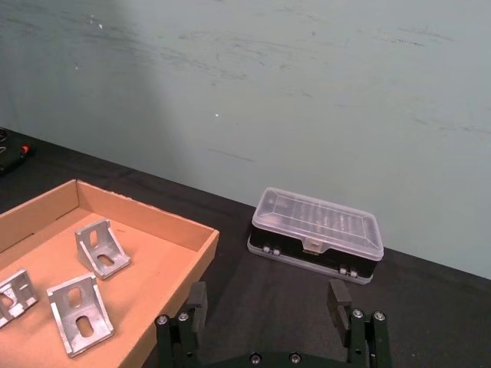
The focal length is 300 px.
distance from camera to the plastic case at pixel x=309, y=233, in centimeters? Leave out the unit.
35.5
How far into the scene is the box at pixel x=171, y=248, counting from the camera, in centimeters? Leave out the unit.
35.7
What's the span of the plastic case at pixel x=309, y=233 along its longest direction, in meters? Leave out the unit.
0.154
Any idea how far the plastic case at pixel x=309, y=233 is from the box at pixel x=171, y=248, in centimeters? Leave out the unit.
16.4
